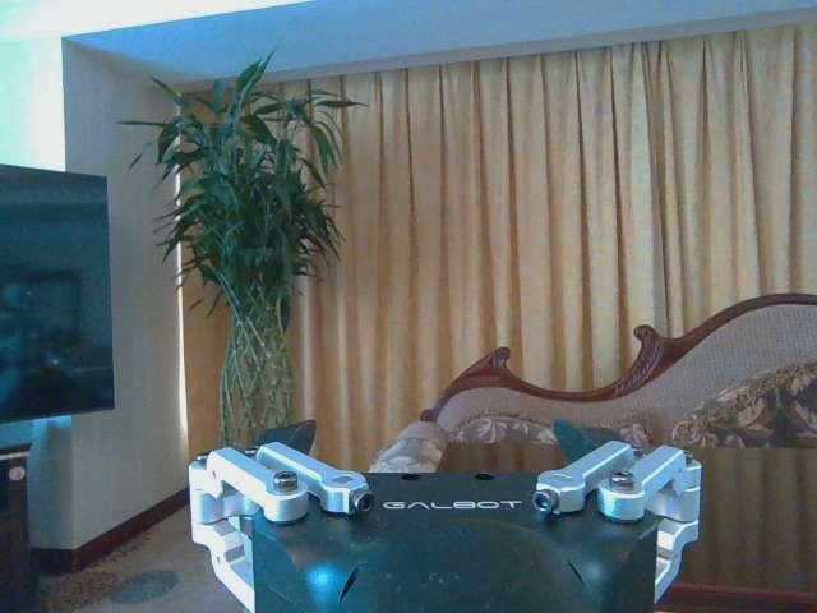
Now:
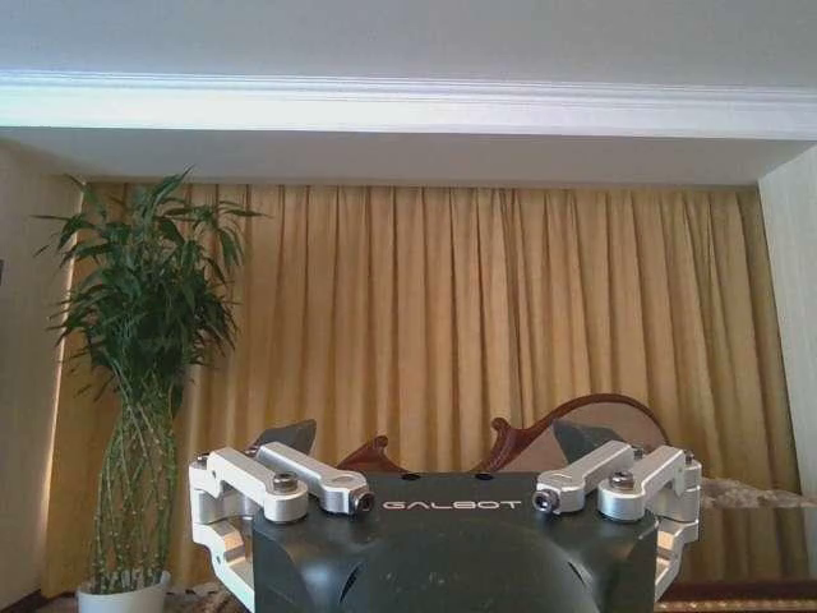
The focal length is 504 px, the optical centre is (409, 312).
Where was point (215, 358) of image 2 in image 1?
[319, 268]
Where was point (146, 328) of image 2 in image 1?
[245, 239]
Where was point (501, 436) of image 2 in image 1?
[646, 346]
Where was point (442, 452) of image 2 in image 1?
[571, 366]
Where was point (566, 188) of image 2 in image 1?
[732, 30]
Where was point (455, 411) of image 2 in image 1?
[585, 319]
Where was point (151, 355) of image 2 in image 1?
[254, 267]
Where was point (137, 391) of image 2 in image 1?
[245, 305]
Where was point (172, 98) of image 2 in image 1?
out of view
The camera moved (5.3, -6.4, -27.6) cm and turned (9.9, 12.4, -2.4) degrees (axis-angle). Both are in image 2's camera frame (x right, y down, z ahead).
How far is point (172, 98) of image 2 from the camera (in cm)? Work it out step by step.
In image 1: out of view, so can't triangulate
Depth by eye: about 221.6 cm
